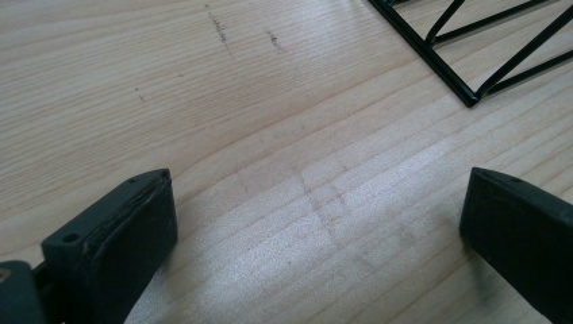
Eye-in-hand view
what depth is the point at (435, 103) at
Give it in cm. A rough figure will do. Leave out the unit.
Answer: 12
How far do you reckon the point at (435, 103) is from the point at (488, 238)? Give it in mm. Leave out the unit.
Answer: 62
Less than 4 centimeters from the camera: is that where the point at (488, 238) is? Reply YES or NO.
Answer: NO
